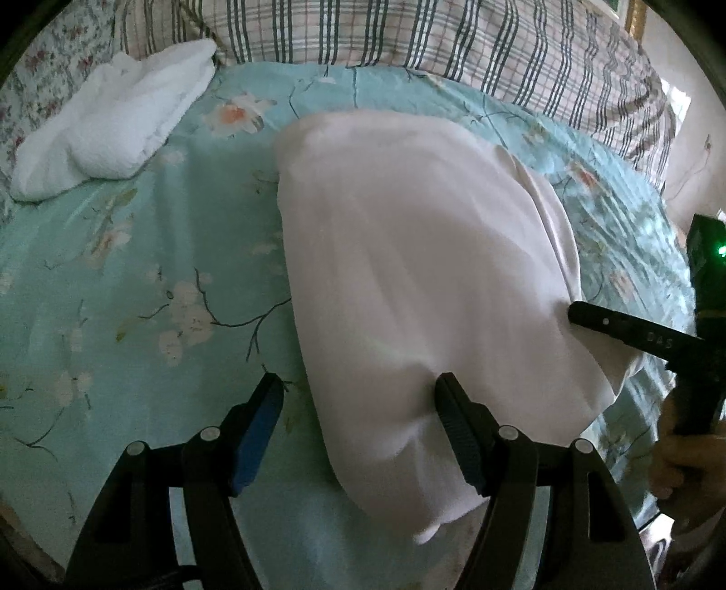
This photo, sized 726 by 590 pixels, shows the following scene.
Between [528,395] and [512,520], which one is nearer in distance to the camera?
[512,520]

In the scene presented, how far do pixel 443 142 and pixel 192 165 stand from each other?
0.819 ft

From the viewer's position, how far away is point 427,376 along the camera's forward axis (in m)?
0.113

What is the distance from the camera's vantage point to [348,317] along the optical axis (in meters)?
0.120

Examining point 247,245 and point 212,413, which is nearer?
point 212,413

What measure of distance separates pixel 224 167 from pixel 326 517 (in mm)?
303

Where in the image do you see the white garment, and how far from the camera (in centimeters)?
(408, 253), 13.8 centimeters

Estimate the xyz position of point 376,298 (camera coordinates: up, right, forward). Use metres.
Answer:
(0.003, 0.008, 0.124)

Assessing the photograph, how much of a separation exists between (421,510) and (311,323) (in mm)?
92

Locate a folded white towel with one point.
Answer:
(108, 122)

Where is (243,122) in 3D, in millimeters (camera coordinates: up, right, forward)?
(235, -147, 286)

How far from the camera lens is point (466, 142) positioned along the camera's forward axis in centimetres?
20.8

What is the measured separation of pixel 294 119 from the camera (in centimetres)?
29.9

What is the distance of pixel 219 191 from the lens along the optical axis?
8.69 inches

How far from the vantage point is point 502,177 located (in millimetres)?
202

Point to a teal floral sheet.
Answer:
[135, 282]

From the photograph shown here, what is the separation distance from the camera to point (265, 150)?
0.261 metres

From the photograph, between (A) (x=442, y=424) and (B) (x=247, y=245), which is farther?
(B) (x=247, y=245)

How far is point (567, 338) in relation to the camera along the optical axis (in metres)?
0.157

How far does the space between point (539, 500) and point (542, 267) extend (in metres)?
0.164
